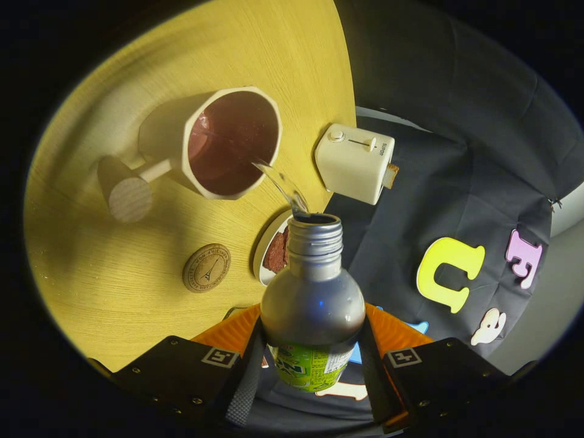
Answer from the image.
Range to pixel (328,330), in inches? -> 3 inches
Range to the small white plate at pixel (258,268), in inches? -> 13 inches
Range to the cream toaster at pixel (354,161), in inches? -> 14 inches
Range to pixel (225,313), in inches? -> 13 inches
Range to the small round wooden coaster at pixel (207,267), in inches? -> 10 inches
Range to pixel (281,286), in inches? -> 4 inches
